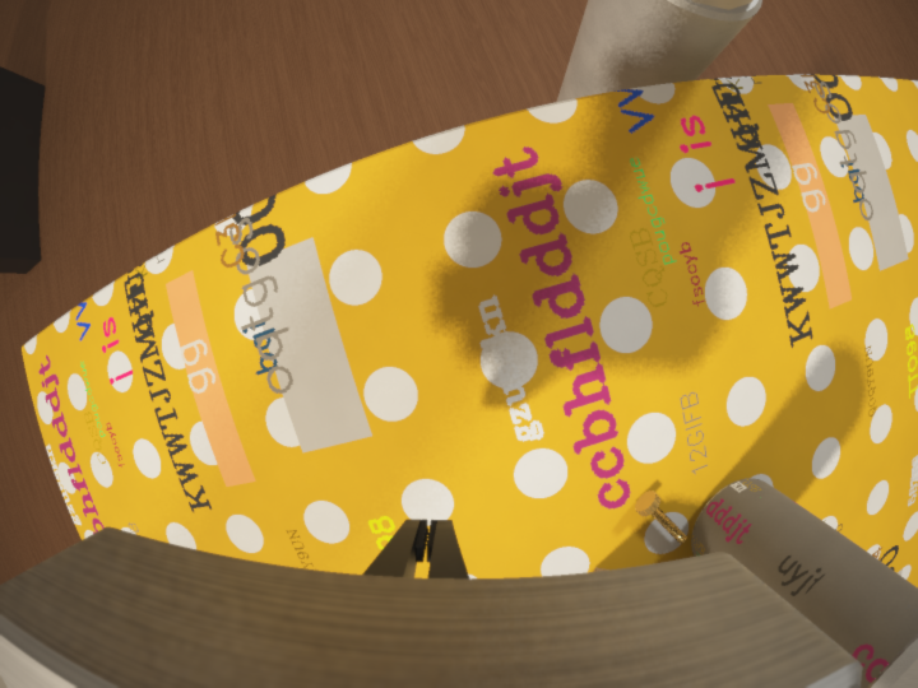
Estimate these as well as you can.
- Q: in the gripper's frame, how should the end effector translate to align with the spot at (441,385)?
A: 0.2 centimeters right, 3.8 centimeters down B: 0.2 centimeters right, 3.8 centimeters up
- B
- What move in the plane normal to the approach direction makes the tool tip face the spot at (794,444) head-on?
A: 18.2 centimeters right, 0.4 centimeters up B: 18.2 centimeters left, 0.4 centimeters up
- A
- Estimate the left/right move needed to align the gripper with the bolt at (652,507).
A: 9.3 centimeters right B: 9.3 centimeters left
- A
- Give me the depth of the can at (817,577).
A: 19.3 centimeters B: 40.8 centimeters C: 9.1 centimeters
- C
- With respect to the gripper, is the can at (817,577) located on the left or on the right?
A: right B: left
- A
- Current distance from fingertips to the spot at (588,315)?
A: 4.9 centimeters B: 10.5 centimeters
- B
